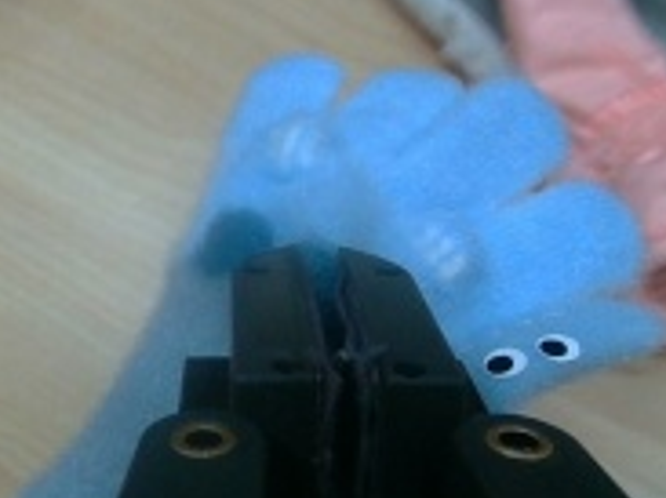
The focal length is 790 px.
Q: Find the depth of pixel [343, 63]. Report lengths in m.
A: 0.292
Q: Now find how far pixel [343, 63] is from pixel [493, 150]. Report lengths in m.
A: 0.174
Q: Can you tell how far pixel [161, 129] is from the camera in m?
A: 0.269
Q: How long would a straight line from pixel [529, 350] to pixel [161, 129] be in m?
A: 0.189
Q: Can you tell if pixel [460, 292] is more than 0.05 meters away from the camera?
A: Yes.
